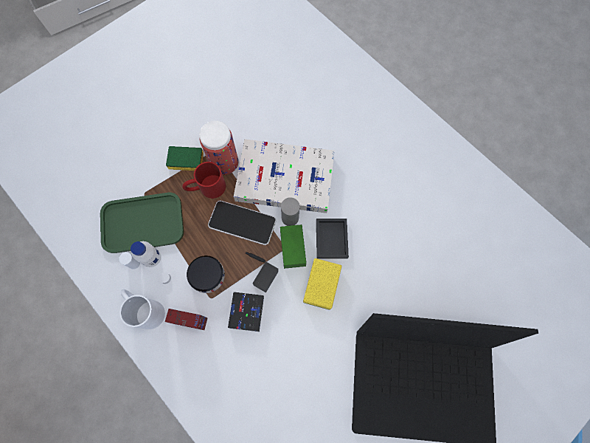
The estimated depth of pixel (x=361, y=267) from the camera is 39.4 inches.
The estimated depth of the mug seen at (x=207, y=177) from the camera is 41.7 inches.
The estimated depth of the sponge seen at (x=184, y=158) from the camera is 41.4 inches.
The estimated depth of the laptop seen at (x=427, y=378) from the camera is 36.0 inches.
The estimated depth of pixel (x=244, y=196) from the camera is 39.9 inches.
The estimated depth of pixel (x=115, y=193) from the camera is 41.2 inches.
The distance from pixel (x=237, y=306) to the laptop seen at (x=427, y=378) is 17.9 inches.
In this image, the depth of pixel (x=237, y=306) is roughly 37.0 inches.
